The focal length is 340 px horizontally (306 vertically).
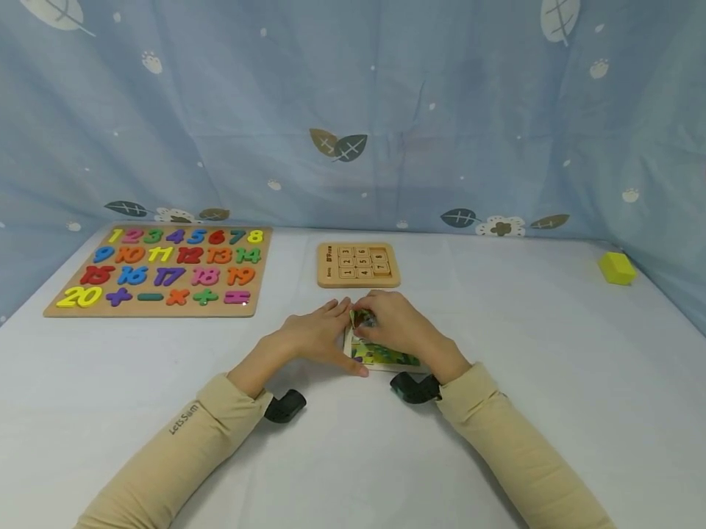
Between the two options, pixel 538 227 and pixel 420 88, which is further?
pixel 538 227

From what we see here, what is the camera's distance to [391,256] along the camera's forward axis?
60.0 centimetres

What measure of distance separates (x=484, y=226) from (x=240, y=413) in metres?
0.560

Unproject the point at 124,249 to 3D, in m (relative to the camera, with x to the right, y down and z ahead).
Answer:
(-0.394, -0.028, 0.574)

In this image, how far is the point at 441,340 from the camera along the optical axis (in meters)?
0.387

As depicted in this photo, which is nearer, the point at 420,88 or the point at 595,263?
the point at 420,88

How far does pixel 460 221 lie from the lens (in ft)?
2.165

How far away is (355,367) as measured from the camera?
0.424m

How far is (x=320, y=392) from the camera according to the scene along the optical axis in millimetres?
407

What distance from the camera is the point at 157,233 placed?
0.617 meters

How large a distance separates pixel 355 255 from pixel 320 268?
69 millimetres

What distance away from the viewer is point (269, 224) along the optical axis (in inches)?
25.63

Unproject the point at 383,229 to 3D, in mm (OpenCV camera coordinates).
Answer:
(58, -76, 665)

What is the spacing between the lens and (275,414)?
0.353 m

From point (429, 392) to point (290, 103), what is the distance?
0.459m

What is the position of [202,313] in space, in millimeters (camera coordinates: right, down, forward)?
(-219, 80, 488)

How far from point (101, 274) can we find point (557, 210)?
790mm

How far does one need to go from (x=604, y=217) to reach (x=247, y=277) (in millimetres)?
640

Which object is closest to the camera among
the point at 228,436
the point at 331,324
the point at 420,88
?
the point at 228,436

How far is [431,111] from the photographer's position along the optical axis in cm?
50.3

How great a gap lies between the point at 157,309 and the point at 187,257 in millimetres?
119

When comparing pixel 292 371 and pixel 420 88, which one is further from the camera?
pixel 420 88

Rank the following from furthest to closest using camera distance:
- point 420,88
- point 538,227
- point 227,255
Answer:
point 538,227, point 227,255, point 420,88
